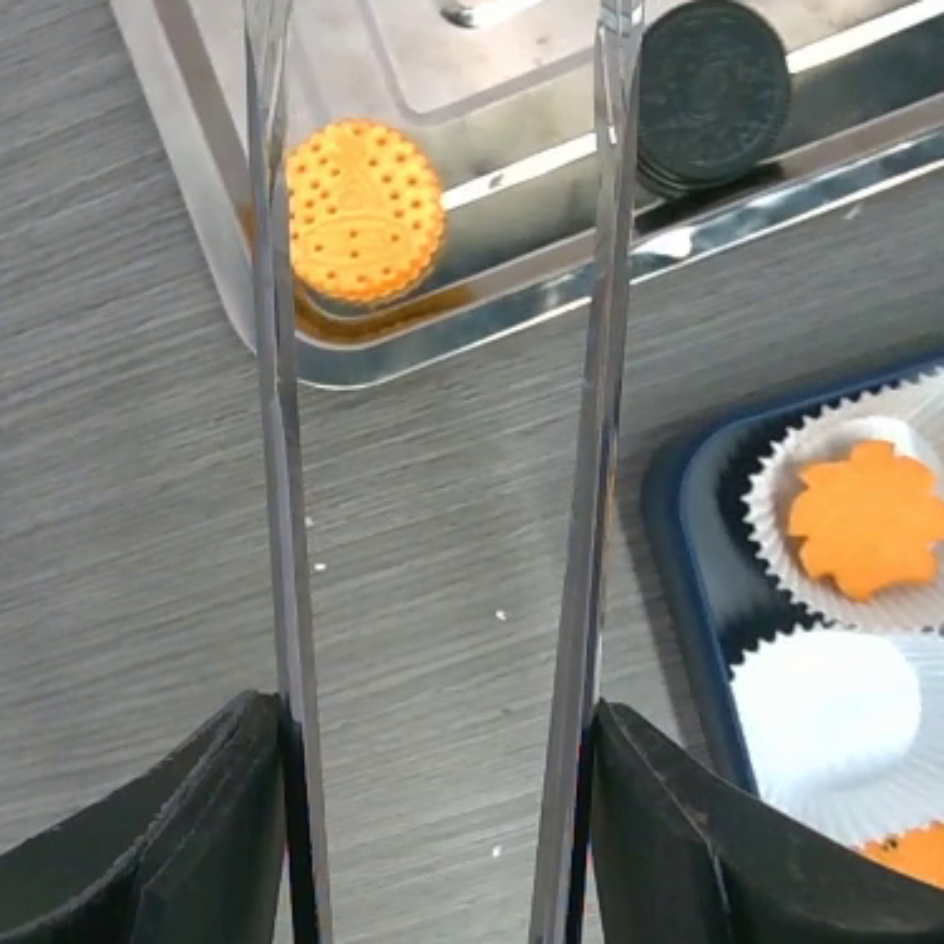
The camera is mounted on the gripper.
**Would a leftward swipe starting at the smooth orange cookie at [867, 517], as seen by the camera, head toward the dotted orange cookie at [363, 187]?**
yes

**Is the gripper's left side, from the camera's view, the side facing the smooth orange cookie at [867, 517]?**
no

